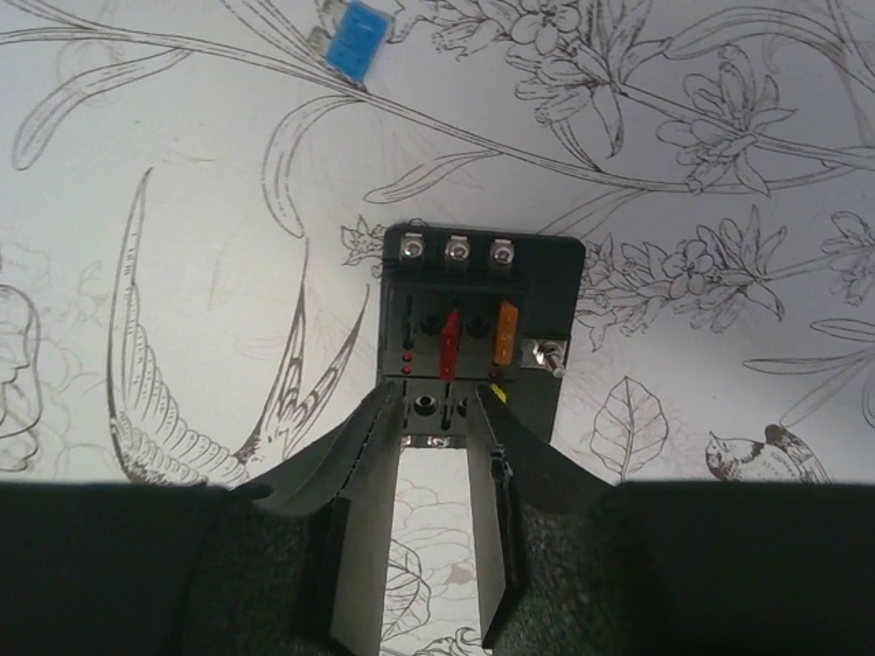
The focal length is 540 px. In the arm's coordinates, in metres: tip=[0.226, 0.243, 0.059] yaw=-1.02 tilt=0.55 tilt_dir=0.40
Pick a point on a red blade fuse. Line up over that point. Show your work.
Red blade fuse: at (451, 331)
Going straight down, the gripper lands at: (416, 353)
Offset right in the picture ≈ 0.011 m
Offset up in the picture ≈ 0.008 m
Picture right, in the arm's axes = (cos(yaw), sin(yaw)) = (cos(-1.02), sin(-1.02)) = (0.523, -0.852)
Picture up, in the arm's axes = (-sin(yaw), cos(yaw)) = (0.852, 0.523)
Move = offset right × picture right + offset up × picture up = 0.011 × (0.523, -0.852) + 0.008 × (0.852, 0.523) = (0.013, -0.005) m
New position = tip + move = (0.226, 0.243) + (0.013, -0.005) = (0.239, 0.238) m
Length of the move = √(0.013² + (-0.005)²) = 0.014 m
Lined up already (within 0.02 m)? 0.014 < 0.02, so yes
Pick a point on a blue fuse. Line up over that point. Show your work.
Blue fuse: at (362, 26)
Going straight down, the gripper lands at: (416, 353)
Offset right in the picture ≈ -0.014 m
Offset up in the picture ≈ 0.100 m
Picture right, in the arm's axes = (cos(yaw), sin(yaw)) = (cos(-1.02), sin(-1.02)) = (0.523, -0.852)
Picture up, in the arm's axes = (-sin(yaw), cos(yaw)) = (0.852, 0.523)
Move = offset right × picture right + offset up × picture up = -0.014 × (0.523, -0.852) + 0.100 × (0.852, 0.523) = (0.078, 0.064) m
New position = tip + move = (0.226, 0.243) + (0.078, 0.064) = (0.304, 0.307) m
Length of the move = √(0.078² + 0.064²) = 0.101 m
Lined up already (within 0.02 m)? 0.101 ≥ 0.02, so no
